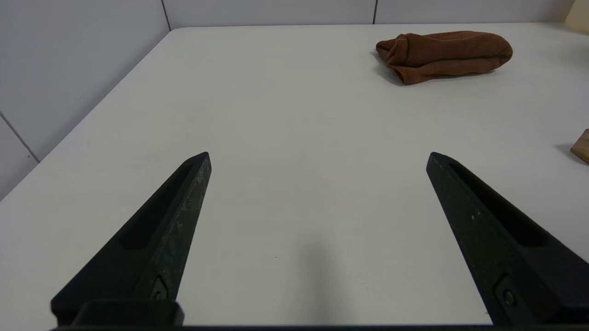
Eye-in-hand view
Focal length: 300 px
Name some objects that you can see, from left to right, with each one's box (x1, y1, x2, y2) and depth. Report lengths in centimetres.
1. brown folded cloth: [376, 31, 513, 85]; 39.9 cm
2. brown wooden block: [571, 129, 589, 165]; 27.0 cm

